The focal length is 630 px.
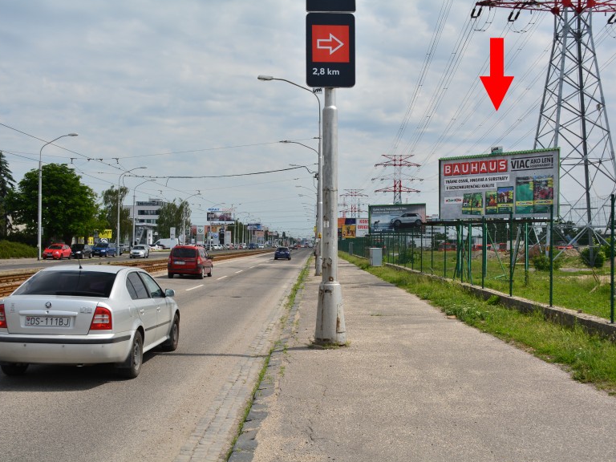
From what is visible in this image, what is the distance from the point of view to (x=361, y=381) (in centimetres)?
763

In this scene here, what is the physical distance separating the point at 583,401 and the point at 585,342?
311cm

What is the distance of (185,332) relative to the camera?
12.4 metres

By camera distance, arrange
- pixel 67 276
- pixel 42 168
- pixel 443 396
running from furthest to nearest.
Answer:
pixel 42 168
pixel 67 276
pixel 443 396

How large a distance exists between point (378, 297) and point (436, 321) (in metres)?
6.57

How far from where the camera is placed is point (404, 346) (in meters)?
10.2

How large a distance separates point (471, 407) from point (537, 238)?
66.5 feet

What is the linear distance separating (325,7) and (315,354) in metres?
5.51

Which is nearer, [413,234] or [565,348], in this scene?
[565,348]

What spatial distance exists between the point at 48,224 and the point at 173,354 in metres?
68.5

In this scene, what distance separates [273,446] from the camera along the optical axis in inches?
206

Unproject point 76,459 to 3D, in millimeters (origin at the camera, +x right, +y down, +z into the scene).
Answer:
(-1823, 1798, 4979)

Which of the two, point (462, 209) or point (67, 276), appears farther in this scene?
point (462, 209)

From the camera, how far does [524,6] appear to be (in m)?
28.9

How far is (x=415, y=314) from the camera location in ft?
48.2

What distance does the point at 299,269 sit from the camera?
1869 inches

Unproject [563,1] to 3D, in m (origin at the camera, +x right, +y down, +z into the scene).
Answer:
(12.06, -10.85, 29.94)

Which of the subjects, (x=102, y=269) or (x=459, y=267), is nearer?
(x=102, y=269)

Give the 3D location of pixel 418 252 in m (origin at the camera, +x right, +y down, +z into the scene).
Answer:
(5.58, 1.08, 31.99)

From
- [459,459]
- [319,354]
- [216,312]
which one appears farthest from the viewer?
[216,312]

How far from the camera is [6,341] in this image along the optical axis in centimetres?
724

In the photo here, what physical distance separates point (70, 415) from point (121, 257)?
218ft

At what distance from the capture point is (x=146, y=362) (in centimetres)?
912
